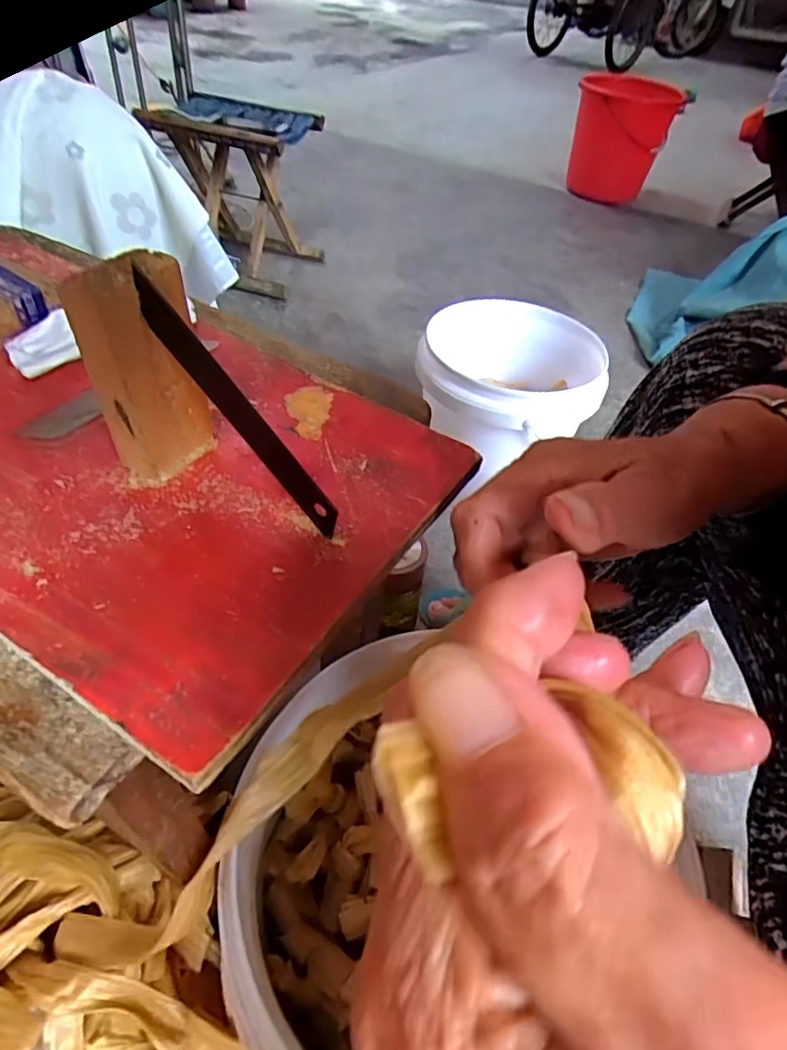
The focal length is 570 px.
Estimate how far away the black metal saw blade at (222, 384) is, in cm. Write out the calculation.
Edges: (133, 281), (336, 525)
Actual size ≈ 10.6 cm
Apparent size = √((336 - 133)² + (525 - 281)²) = 317 px
Distance from the camera = focal length · actual size / apparent size = 570 · 10.6 / 317 = 19.1 cm
